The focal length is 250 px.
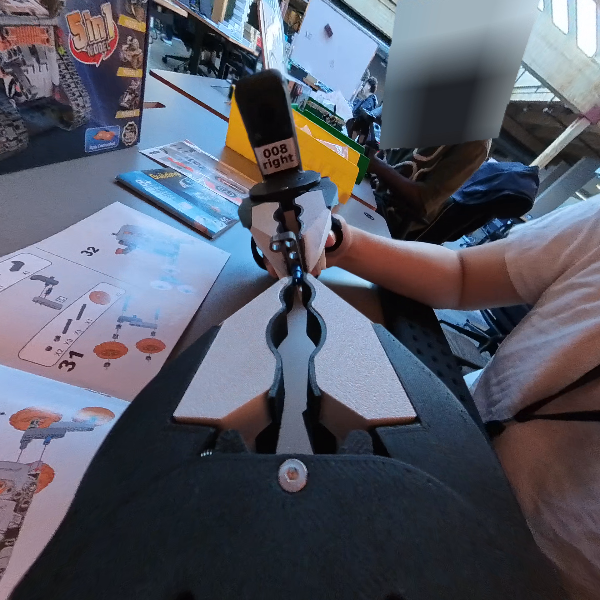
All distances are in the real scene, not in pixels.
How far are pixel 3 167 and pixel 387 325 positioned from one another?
0.421m

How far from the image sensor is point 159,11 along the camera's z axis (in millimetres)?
2019

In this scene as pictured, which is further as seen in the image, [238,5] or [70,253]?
[238,5]

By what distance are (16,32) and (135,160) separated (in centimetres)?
15.1

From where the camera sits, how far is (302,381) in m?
0.220

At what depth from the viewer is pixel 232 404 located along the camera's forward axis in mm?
68

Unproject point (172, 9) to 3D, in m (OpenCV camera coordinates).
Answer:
(-1.053, -2.389, 2.072)

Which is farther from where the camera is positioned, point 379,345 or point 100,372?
point 100,372

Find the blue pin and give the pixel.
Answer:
(297, 276)

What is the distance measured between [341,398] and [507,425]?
1.085ft

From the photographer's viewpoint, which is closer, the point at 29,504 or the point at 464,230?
the point at 29,504

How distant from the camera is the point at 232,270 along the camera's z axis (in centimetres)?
27.7

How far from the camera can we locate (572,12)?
13.229ft

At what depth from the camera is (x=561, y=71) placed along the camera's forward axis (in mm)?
4166

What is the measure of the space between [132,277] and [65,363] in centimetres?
8.3

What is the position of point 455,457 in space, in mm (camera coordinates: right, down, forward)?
(35, 35, 56)

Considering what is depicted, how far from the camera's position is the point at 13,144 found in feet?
0.700

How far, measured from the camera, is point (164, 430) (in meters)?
0.062
